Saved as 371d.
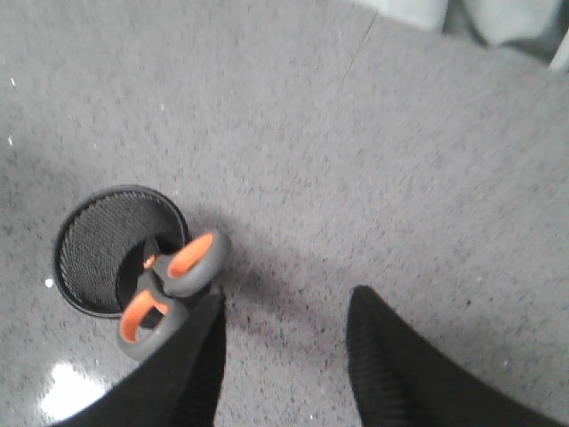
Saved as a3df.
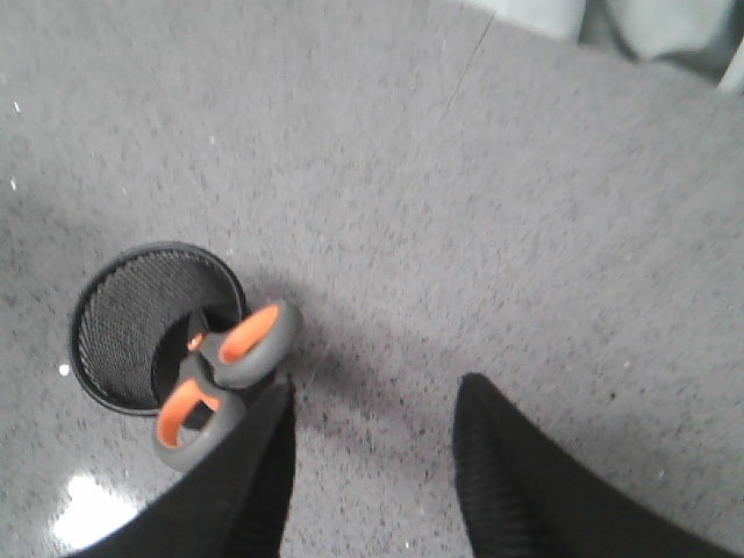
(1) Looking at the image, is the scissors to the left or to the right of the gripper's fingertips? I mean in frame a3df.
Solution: left
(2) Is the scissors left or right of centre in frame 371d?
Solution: left
